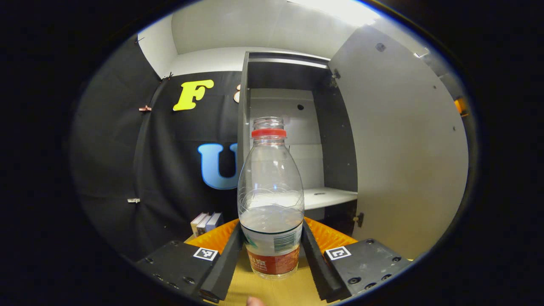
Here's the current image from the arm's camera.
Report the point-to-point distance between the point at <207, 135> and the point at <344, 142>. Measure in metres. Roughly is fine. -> 0.71 m
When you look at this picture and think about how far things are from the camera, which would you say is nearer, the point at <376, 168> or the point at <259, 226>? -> The point at <259, 226>
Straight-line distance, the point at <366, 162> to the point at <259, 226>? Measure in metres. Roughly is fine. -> 0.37 m
